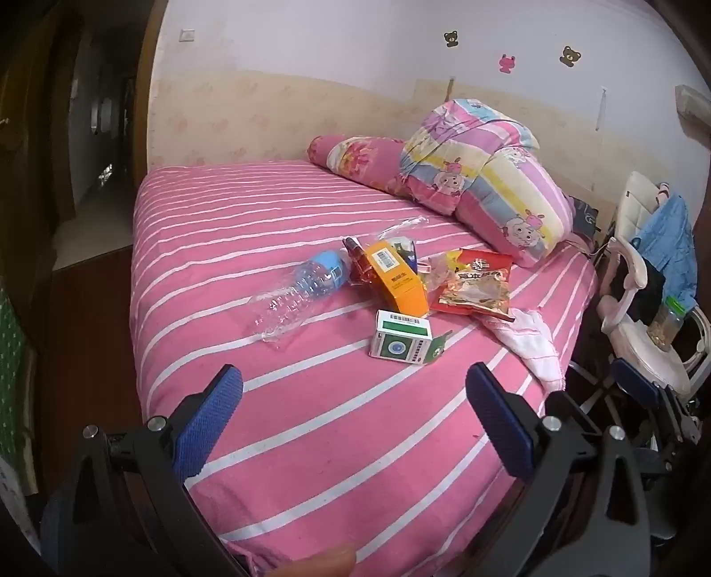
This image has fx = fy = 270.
[request] please estimate depth for the spot at pixel column 414, row 342
Reply in plain English.
[reply] 28.8 centimetres from the camera.
[request] please estimate depth for the spot at pixel column 279, row 294
Reply in plain English.
[reply] 37.5 centimetres from the camera.
[request] please estimate depth for the spot at pixel column 465, row 498
Reply in plain English.
[reply] 19.8 centimetres from the camera.
[request] please estimate depth for the pink striped bed at column 311, row 444
Reply in plain English.
[reply] 20.9 centimetres from the camera.
[request] please estimate depth for the spot at pixel column 347, row 258
Reply in plain English.
[reply] 38.4 centimetres from the camera.
[request] please estimate depth for the spot at pixel column 310, row 95
Reply in plain English.
[reply] 141.9 centimetres from the camera.
